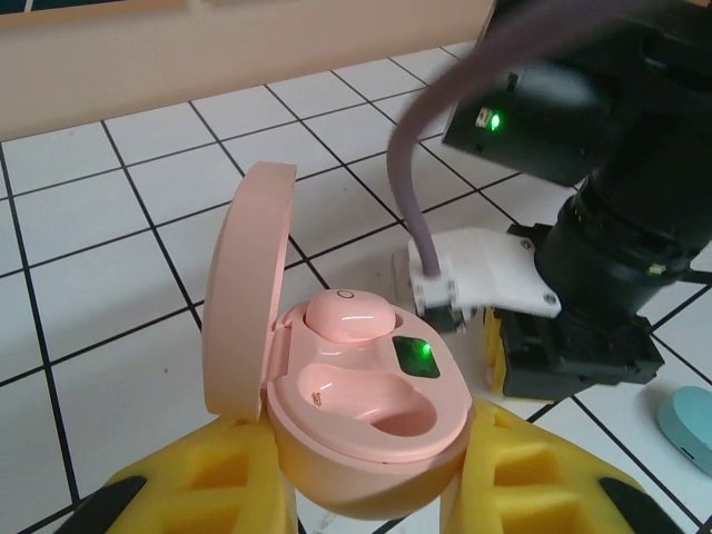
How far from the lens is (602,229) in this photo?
19.2 cm

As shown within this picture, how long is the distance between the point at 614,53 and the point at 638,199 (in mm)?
59

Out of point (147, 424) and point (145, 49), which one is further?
point (145, 49)

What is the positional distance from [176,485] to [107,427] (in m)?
0.255

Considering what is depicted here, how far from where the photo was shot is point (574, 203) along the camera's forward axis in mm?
207

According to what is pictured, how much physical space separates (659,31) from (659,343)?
280mm

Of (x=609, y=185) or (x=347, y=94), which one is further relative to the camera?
(x=347, y=94)

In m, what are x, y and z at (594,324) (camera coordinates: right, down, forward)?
(0.119, 0.027, 0.216)

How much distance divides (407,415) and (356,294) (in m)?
0.032

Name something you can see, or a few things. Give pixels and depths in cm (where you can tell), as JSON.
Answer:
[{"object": "pink case", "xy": [367, 417]}, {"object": "green light", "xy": [426, 347], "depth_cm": 9.8}]

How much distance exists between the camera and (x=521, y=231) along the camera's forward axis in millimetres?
255

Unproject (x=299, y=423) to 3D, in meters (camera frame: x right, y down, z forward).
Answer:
(-0.009, 0.025, 0.072)

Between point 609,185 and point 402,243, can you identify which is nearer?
point 609,185

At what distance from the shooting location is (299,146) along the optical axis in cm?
48.5

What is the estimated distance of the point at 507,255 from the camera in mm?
230

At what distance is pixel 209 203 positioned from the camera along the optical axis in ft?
1.358

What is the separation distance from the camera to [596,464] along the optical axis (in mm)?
65

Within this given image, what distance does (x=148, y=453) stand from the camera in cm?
26.3
